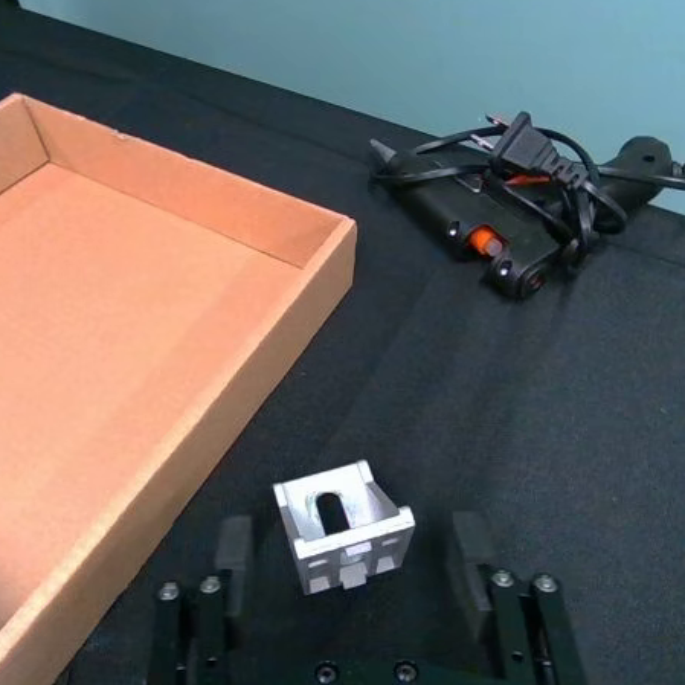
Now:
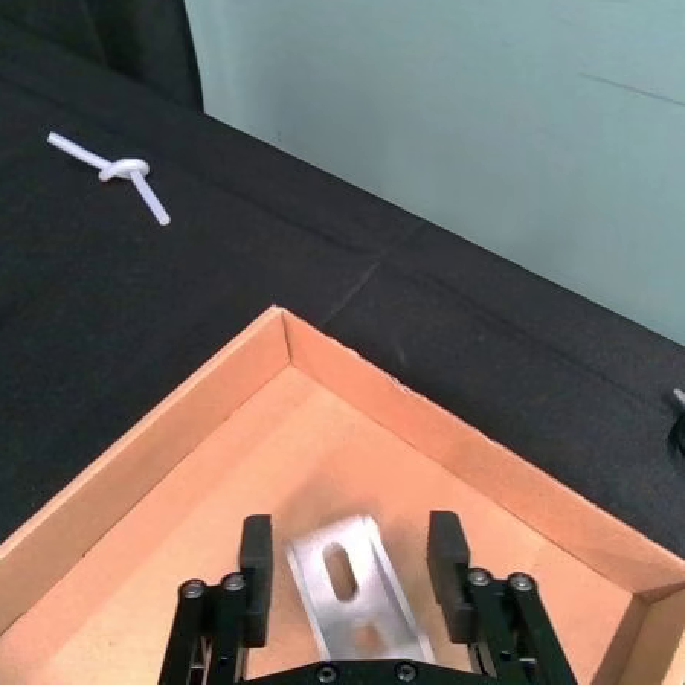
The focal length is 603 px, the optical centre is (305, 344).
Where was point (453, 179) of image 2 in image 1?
hidden
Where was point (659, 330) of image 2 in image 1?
hidden
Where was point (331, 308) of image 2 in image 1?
hidden
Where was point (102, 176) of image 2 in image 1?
out of view
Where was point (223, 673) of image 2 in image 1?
on the gripper
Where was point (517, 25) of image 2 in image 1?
out of view
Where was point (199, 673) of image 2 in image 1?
on the gripper
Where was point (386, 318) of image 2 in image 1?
[140, 125]
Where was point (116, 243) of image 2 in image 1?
out of view
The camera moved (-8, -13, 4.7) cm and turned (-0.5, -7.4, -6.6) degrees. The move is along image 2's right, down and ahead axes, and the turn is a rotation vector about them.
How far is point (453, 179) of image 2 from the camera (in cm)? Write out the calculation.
In image 1: hidden, so can't triangulate
Depth by eye ≈ 71.3 cm
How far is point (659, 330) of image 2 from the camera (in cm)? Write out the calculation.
In image 1: hidden, so can't triangulate
Depth by eye ≈ 66.5 cm
